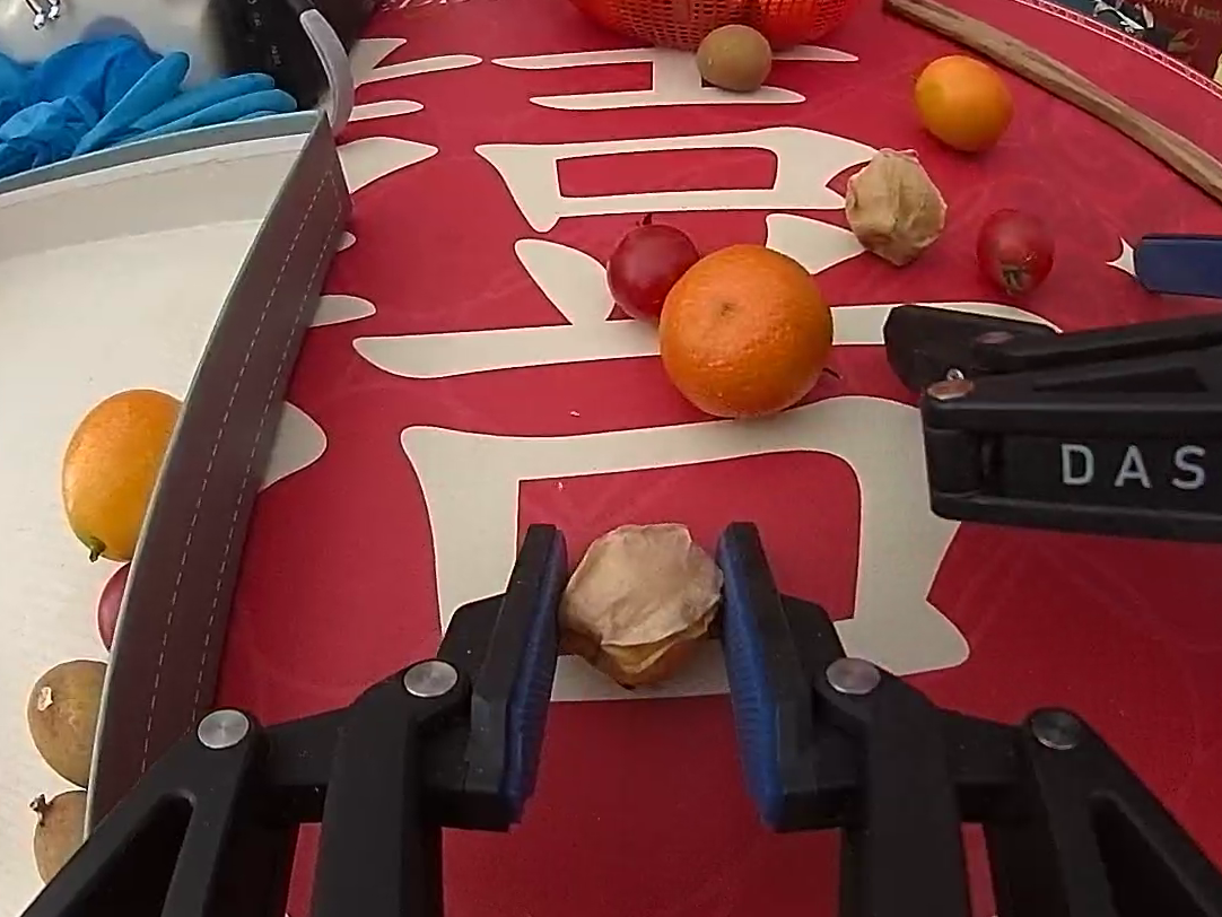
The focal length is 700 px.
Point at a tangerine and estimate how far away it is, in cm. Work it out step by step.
Pixel: (744, 323)
Edge pixels: (660, 331), (832, 331)
Apparent size = 832 - 660 = 172 px
Actual size: about 3.5 cm
Depth = focal length * actual size / apparent size = 700 * 3.5 / 172 = 14.2 cm
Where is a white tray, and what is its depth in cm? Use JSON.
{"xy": [42, 298], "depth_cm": 17.7}
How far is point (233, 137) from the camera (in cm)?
17.3
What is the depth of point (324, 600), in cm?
12.4
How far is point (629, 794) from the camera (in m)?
0.103
